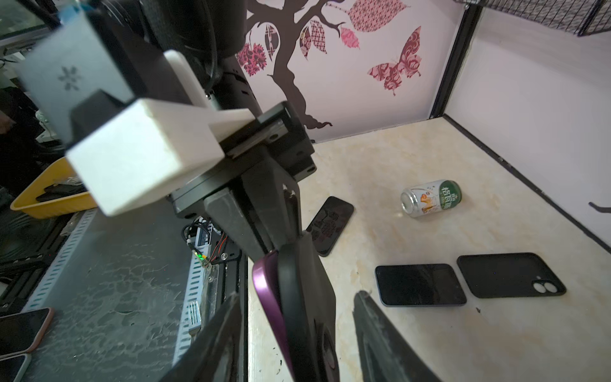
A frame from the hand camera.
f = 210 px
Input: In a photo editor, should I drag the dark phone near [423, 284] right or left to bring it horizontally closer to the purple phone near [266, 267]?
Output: left
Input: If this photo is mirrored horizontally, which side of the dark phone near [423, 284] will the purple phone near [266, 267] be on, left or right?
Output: right
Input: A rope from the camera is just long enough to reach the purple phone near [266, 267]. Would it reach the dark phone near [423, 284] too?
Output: no
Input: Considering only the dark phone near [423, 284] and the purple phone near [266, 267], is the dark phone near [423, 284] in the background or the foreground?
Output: the background
